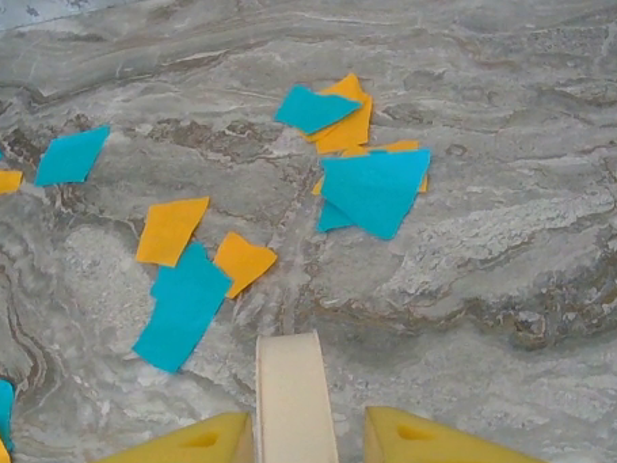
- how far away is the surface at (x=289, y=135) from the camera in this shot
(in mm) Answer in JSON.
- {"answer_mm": 426}
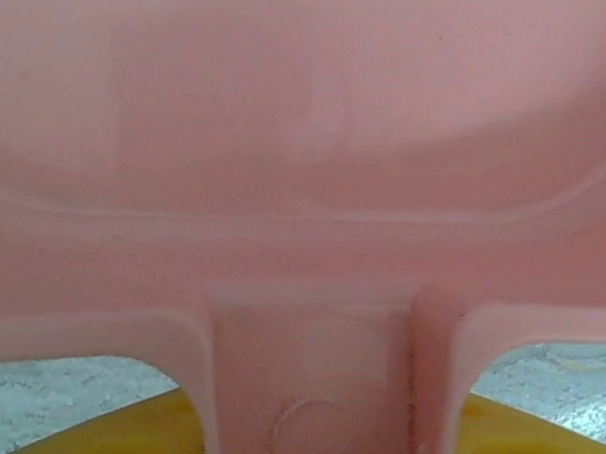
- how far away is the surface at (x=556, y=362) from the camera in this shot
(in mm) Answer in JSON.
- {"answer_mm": 281}
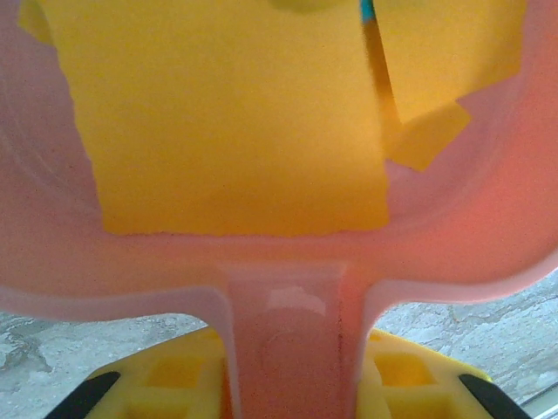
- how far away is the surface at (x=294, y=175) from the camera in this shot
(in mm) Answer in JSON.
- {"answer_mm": 88}
